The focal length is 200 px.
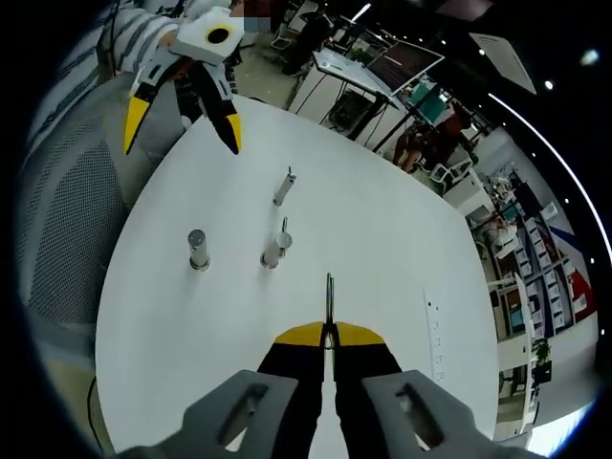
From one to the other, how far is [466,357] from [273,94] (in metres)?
2.939

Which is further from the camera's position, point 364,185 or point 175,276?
point 364,185

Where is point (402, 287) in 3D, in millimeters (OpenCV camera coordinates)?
(165, 107, 372)

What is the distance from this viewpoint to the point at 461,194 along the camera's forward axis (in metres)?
2.657

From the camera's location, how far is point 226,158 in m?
0.315

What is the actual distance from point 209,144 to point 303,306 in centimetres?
32.4

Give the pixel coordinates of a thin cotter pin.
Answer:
(329,297)

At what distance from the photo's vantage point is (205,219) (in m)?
0.247

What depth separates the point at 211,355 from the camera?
6.80 inches

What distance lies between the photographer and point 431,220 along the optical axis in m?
0.595

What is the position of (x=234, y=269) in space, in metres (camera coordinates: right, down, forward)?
(-0.108, 0.045, 0.238)

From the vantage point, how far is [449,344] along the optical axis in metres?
0.366

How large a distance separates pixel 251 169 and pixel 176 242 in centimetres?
18.3

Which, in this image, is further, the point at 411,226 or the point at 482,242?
the point at 482,242

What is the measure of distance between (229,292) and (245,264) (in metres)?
0.043

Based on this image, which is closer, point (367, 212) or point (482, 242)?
point (367, 212)

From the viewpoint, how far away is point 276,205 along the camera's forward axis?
32.0cm

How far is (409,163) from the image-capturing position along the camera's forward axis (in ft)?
6.667
